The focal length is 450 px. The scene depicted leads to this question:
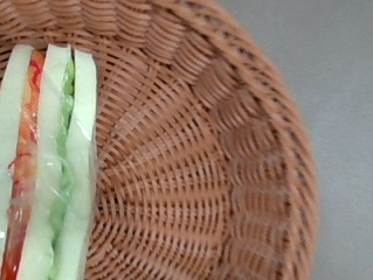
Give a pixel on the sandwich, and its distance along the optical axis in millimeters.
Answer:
(35,203), 189 millimeters

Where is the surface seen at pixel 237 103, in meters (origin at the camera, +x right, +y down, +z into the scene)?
(0.028, -0.020, 0.254)

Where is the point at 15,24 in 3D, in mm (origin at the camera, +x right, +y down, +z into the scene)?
(-98, -66, 253)

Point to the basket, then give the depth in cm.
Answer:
(211, 176), 28.7 cm

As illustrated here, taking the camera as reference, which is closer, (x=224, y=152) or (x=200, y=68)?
(x=200, y=68)

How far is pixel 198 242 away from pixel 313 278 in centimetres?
8.9

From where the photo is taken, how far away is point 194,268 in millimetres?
294

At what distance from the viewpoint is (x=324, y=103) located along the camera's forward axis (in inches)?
11.94

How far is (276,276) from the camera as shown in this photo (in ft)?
0.852

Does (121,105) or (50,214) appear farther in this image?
(121,105)

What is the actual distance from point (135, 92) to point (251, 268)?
0.127m

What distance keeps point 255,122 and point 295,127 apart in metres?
0.022

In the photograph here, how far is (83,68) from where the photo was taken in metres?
0.230

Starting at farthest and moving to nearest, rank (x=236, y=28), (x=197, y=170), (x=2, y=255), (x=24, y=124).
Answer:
(x=197, y=170) > (x=236, y=28) > (x=24, y=124) > (x=2, y=255)

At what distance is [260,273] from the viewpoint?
271 millimetres

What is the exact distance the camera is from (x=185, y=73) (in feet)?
0.878

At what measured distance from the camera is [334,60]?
0.300 m

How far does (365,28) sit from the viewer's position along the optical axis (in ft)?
0.985

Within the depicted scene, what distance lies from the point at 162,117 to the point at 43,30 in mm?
87
